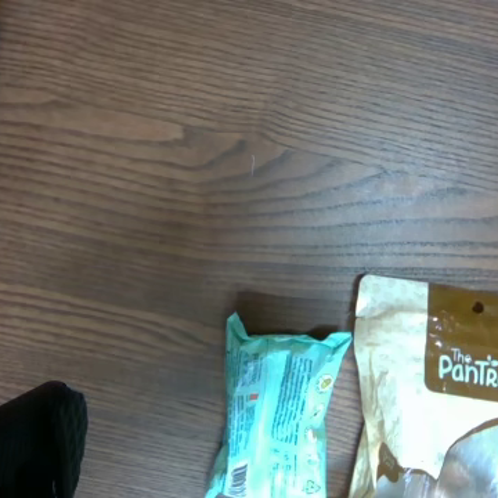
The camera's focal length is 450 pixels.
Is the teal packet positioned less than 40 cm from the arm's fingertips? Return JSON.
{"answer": true}
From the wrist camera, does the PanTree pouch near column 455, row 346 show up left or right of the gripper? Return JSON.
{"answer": "right"}
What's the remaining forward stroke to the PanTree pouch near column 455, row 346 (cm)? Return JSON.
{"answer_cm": 15.0}
